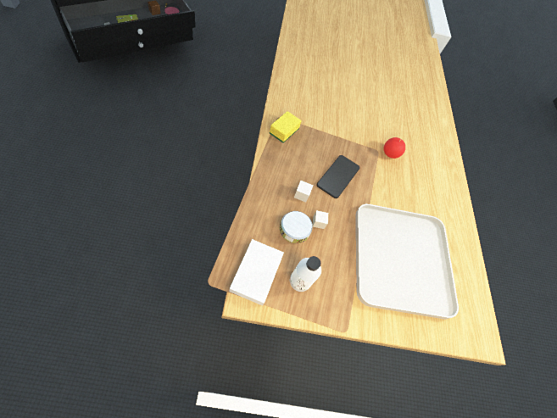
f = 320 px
### In this picture, how far from the camera is the bottle at column 305, row 273 (centimeters)? Just the number.
70.5

### The cube at column 303, row 191 and the bottle at column 305, row 273: distance (centimeters)? Just the number.
27.2

### Length of the straight line joining the surface at column 408, row 248 and the sponge at column 285, row 126 (centimeters)? Just the number.
51.3

### Please tell me the depth of the sponge at column 285, row 126 as seen from the camera. In centimeters, please. Just the number.
101.0

### Give me the depth of the can at column 296, row 226. In centimeters, please. Just the number.
83.9

### Which of the surface at column 308, row 227 or the surface at column 43, row 45 is the shorter distance from the camera?
surface at column 308, row 227

### Q: distance between the surface at column 326, row 190 and the can at column 296, row 226 (centimeters)? Just the number.
17.8

